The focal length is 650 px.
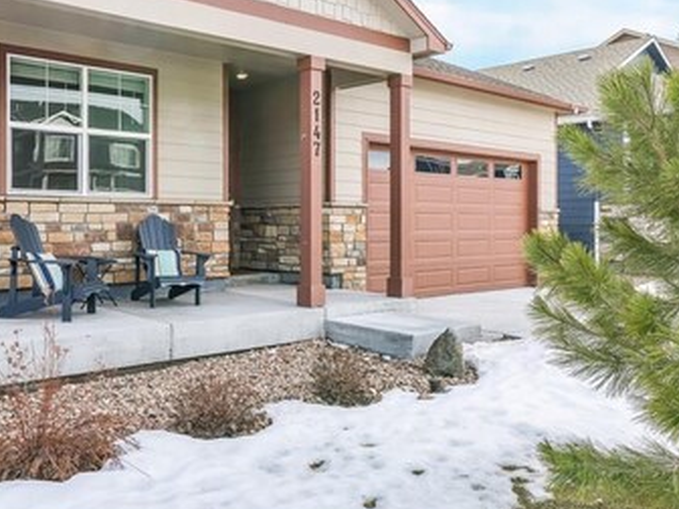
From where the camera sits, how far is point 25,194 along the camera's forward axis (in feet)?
19.5

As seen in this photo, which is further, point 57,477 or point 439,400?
point 439,400

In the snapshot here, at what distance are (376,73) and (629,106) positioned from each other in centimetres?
530

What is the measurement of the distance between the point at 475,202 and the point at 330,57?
14.7 feet

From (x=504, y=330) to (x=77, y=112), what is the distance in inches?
197

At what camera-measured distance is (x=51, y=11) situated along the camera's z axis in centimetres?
520

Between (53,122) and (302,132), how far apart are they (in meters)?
2.49

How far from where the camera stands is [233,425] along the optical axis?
154 inches

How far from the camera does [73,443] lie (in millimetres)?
3216

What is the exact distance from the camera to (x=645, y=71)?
239 centimetres

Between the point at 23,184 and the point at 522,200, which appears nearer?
the point at 23,184

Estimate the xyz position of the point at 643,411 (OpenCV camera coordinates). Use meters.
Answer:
(0.97, 0.51, 2.31)

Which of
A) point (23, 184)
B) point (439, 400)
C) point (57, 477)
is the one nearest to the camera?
point (57, 477)

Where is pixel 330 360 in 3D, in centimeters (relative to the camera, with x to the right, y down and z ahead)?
(-10, 83, 520)

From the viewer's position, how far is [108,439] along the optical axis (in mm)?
3372

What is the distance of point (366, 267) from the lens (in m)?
8.89

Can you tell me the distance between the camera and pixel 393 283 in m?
7.47

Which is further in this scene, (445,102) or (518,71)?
(518,71)

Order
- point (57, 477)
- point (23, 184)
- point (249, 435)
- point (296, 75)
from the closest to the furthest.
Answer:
point (57, 477) → point (249, 435) → point (23, 184) → point (296, 75)

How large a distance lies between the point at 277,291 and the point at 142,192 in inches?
77.1

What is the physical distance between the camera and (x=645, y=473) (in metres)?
2.39

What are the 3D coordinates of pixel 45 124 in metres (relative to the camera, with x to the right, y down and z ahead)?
(-2.91, -1.29, 6.07)

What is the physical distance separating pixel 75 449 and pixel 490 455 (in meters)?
2.21
